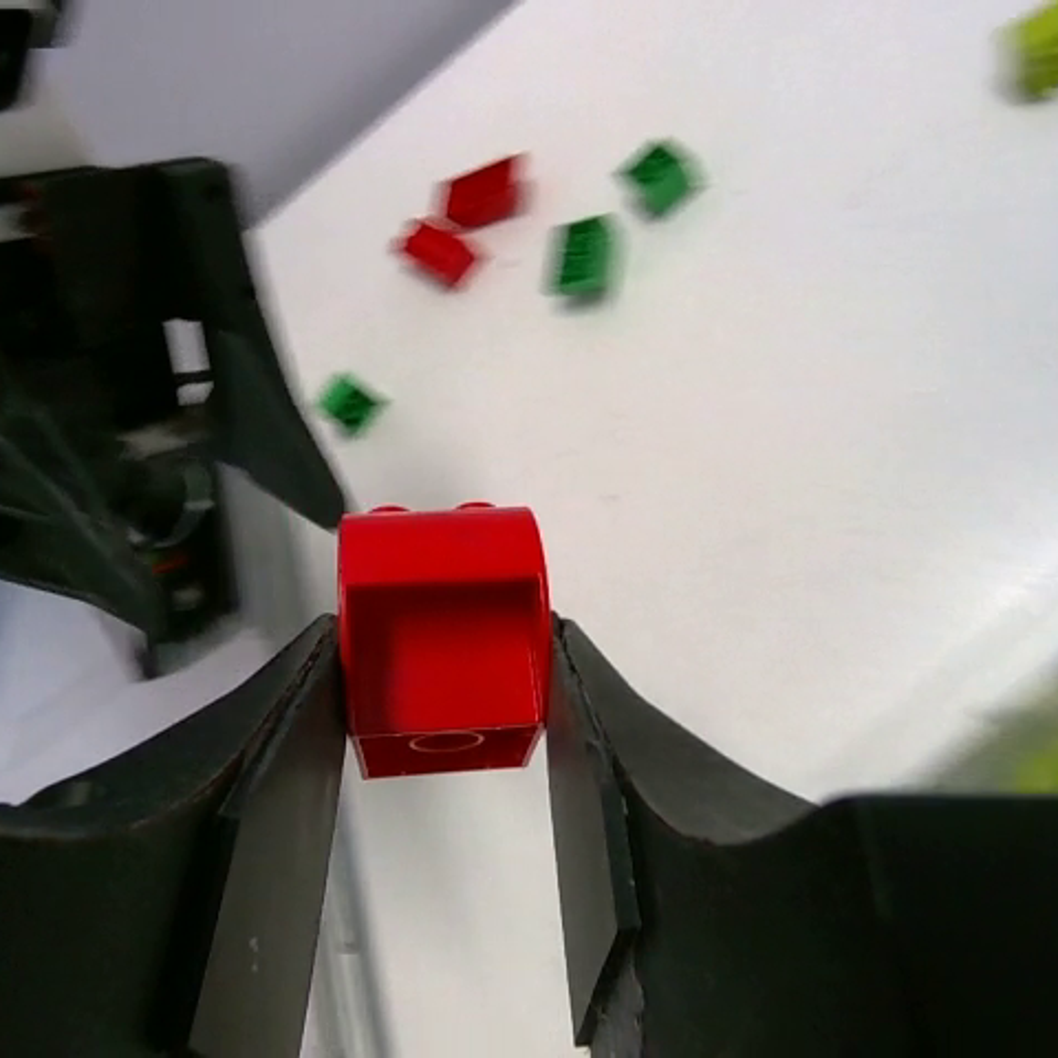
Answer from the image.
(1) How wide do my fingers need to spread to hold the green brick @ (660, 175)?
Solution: ~3.2 centimeters
